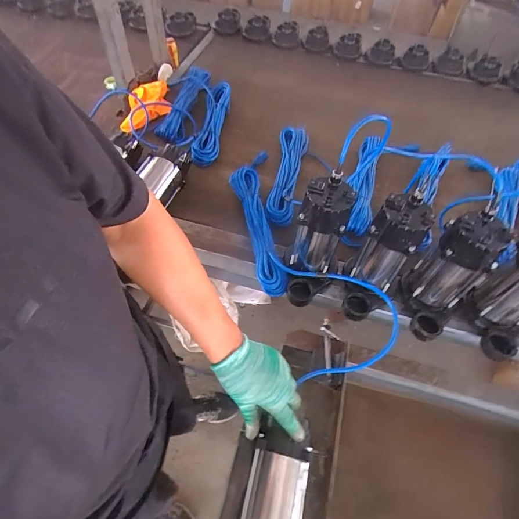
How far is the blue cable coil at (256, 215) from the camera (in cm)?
80.4
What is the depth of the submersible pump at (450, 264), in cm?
62.7
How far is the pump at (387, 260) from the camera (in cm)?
63.7
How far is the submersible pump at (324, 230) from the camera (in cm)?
65.8
